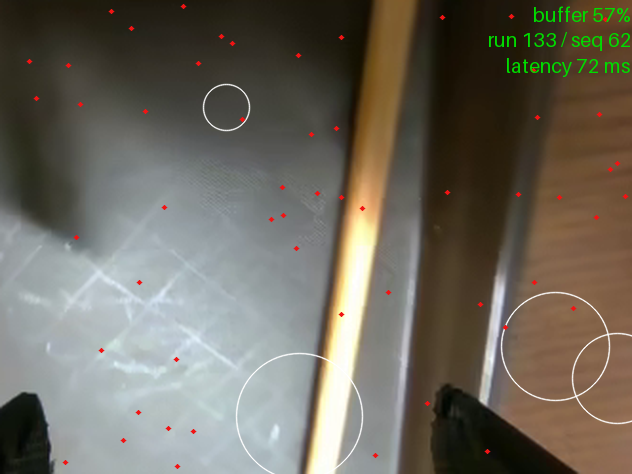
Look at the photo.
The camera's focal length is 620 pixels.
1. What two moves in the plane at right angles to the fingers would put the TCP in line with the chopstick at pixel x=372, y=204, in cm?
2.8 cm to the right, 2.3 cm up.
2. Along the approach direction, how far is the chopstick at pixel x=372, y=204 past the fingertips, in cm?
Around 4.1 cm.
